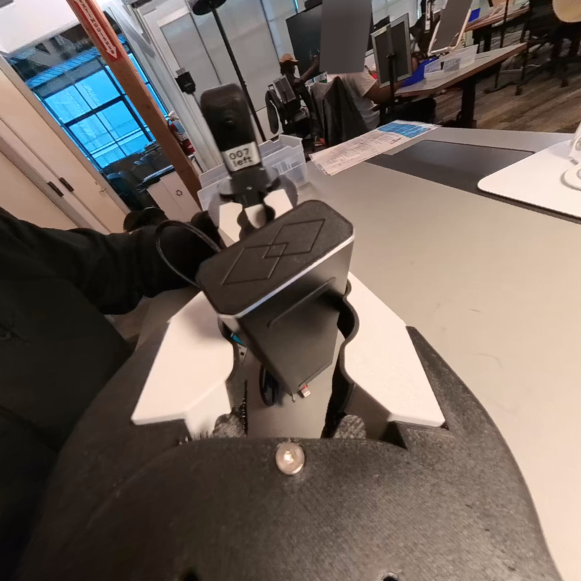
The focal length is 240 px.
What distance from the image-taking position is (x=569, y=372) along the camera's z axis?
172mm

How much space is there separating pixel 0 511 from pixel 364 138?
0.959 meters

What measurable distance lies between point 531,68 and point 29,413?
533.3cm

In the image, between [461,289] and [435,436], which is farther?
[461,289]

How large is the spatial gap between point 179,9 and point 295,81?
11.737ft

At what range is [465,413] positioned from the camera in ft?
0.210

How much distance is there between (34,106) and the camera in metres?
2.938

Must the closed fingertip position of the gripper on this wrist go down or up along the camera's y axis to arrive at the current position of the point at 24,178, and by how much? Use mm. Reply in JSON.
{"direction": "up", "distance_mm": 1060}

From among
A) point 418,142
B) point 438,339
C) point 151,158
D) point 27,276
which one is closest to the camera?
point 438,339

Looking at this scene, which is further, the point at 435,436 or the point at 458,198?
the point at 458,198

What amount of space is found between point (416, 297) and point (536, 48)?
5644 millimetres

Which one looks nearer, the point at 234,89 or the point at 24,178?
the point at 234,89

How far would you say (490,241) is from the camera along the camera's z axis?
0.283 meters

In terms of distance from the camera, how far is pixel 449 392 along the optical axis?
0.227 ft

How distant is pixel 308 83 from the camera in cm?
402.0

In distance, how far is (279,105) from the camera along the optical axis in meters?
3.913

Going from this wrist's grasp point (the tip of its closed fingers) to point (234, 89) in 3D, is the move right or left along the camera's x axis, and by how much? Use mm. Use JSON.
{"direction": "left", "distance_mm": 50}

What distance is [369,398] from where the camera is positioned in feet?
0.220

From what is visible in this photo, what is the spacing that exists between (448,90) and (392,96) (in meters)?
3.044

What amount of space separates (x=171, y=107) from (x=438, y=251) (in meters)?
6.354

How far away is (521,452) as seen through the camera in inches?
6.00

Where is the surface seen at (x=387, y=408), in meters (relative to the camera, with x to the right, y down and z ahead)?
(0.026, 0.031, 0.064)

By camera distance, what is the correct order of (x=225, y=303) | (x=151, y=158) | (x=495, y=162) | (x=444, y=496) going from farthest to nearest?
(x=151, y=158) → (x=495, y=162) → (x=225, y=303) → (x=444, y=496)

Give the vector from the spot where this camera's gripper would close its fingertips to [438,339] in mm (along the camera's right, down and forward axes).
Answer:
(136, 58, 68)

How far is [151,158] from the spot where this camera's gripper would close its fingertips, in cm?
547.2

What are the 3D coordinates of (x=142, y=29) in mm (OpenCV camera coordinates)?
(-2757, -4852, 4537)

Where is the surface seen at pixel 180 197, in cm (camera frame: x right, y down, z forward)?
(-167.8, -142.4, 373.0)
